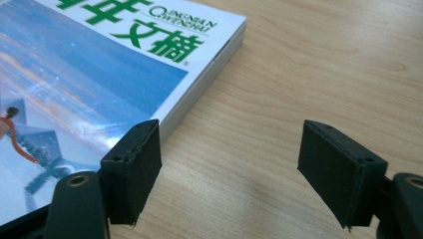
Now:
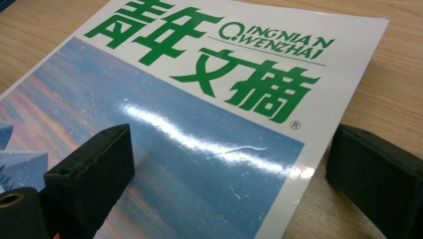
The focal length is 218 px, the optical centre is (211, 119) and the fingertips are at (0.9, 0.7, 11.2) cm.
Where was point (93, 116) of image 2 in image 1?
[43, 52]
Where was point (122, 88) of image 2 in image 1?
[69, 37]
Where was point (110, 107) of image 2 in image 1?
[59, 48]
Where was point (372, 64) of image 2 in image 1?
[244, 46]
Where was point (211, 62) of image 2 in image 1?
[140, 28]
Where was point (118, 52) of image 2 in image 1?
[67, 12]
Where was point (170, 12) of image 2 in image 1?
out of view
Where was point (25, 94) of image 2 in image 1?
out of view
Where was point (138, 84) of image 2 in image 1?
[83, 35]
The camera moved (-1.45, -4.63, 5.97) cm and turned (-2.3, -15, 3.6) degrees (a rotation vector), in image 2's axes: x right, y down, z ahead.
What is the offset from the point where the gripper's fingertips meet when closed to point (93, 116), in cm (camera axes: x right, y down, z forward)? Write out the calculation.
Match in image 1: (43, 52)
Lens distortion: small
Without the rotation = (43, 52) rotated by (2.3, 15, -3.6) degrees = (116, 60)
Disparity in y = 60 - 116 = -56 px
Pixels from centre = 60 - 119 = -59 px
Depth = (focal length × move down - pixels from centre × move ahead) / disparity = (218 × (-4.63) - (-59) × 5.97) / (-56) = (-1009.34 - (-352.23)) / (-56) = -657.11 / (-56) = 11.7 cm
Right of the camera = (x - centre x) × depth / focal length = (93 - 211) × 11.7 / 218 = -6.3 cm
Down from the camera = (y - centre y) × depth / focal length = (116 - 119) × 11.7 / 218 = -0.2 cm
Offset = (right, down, depth) - fingertips = (-6.3, -0.2, 11.7) - (0.9, 0.7, 11.2) = (-7.2, -0.9, 0.5) cm
Between the fingers? no
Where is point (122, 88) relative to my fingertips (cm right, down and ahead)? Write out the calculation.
Match in image 1: (69, 37)
Lens distortion: small
Without the rotation = (69, 37) rotated by (2.3, 15, -3.6) degrees = (134, 44)
Disparity in y = 44 - 88 = -44 px
Pixels from centre = 44 - 119 = -75 px
Depth = (focal length × move down - pixels from centre × move ahead) / disparity = (218 × (-4.63) - (-75) × 5.97) / (-44) = (-1009.34 - (-447.75)) / (-44) = -561.59 / (-44) = 12.8 cm
Right of the camera = (x - centre x) × depth / focal length = (122 - 211) × 12.8 / 218 = -5.2 cm
Down from the camera = (y - centre y) × depth / focal length = (88 - 119) × 12.8 / 218 = -1.8 cm
Offset = (right, down, depth) - fingertips = (-5.2, -1.8, 12.8) - (0.9, 0.7, 11.2) = (-6.1, -2.5, 1.6) cm
Between the fingers? no
